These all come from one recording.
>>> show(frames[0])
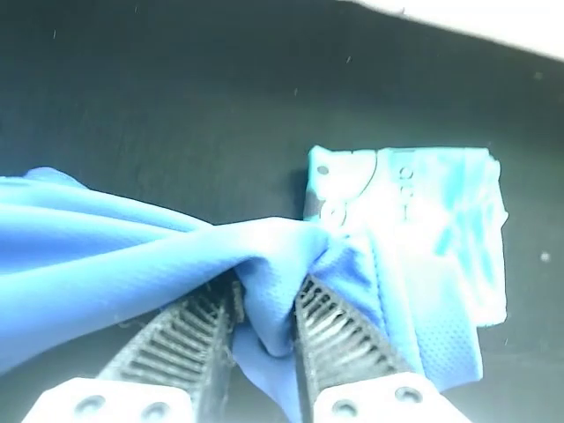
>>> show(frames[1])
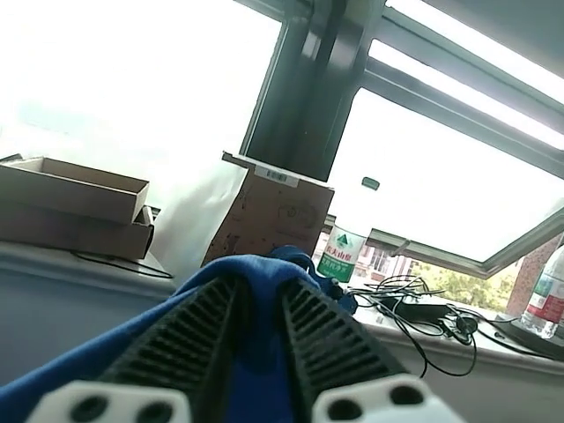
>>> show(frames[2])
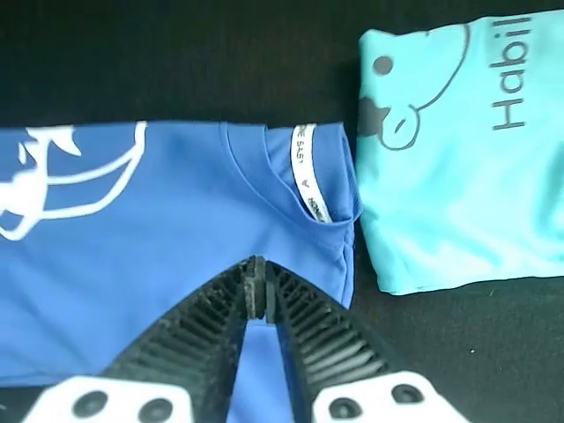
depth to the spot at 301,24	9 inches.
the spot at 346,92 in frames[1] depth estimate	32 inches.
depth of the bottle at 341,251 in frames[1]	27 inches.
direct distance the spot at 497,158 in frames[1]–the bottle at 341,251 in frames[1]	28 inches.
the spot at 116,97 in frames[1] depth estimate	32 inches.
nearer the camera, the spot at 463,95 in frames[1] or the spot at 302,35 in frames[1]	The spot at 302,35 in frames[1].
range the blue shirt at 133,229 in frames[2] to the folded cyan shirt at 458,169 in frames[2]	7 inches.
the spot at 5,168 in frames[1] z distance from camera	18 inches.
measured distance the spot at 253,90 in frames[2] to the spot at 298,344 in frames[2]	7 inches.
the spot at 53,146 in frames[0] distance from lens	12 inches.
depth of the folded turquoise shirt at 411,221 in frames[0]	13 inches.
